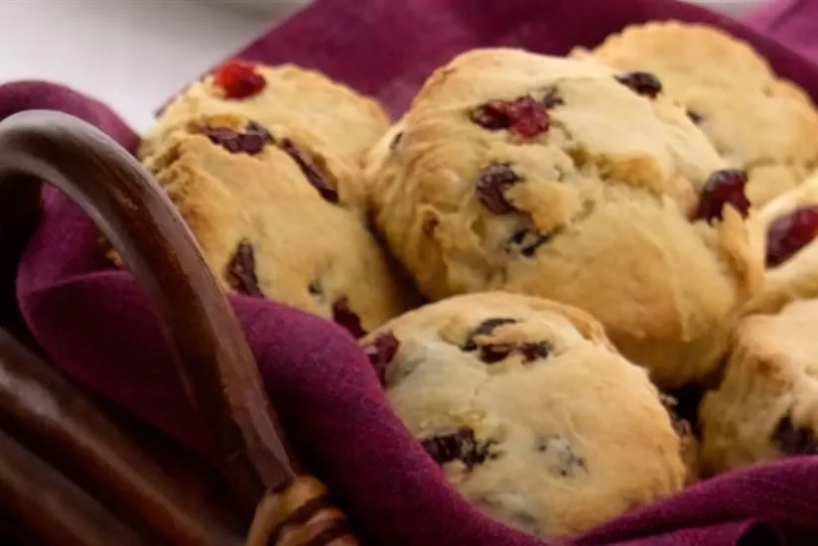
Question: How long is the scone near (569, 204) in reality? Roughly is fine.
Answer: 7 cm.

